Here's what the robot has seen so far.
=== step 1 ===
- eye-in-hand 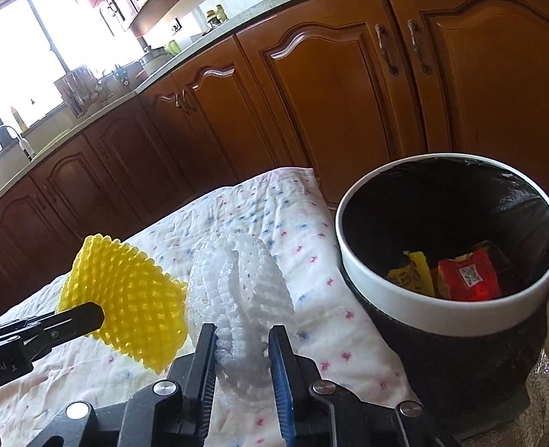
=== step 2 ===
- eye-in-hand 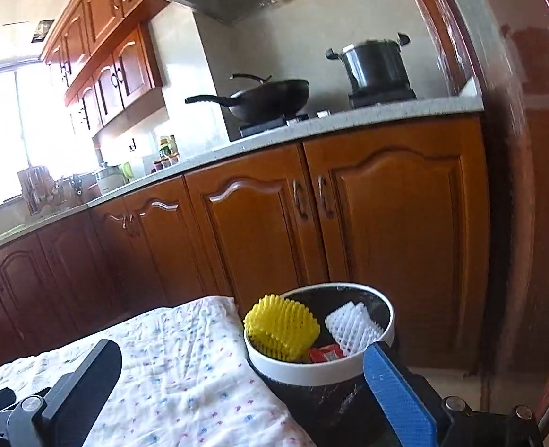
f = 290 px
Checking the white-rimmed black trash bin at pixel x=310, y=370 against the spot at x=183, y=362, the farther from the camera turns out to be the spot at x=183, y=362.
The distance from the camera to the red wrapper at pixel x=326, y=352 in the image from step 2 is 33.6 centimeters.
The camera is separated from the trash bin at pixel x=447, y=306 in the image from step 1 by 13.8 centimeters.
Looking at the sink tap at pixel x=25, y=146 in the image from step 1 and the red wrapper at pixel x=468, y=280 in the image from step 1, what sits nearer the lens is the red wrapper.
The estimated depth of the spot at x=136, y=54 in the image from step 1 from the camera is 174.9 centimeters.
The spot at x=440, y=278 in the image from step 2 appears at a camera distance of 64.1 centimeters.
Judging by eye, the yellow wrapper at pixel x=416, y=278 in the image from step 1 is 22.1 centimeters from the camera.
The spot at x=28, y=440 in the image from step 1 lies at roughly 16.3 centimeters from the camera.
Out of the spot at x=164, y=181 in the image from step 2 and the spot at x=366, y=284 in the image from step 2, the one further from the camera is the spot at x=164, y=181 in the image from step 2.
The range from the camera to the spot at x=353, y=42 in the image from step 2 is 100.8 centimeters.
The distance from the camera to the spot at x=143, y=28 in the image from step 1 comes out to 158.9 centimeters.
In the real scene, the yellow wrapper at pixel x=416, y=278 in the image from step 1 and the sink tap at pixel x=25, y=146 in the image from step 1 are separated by 201.8 centimeters, point to point.
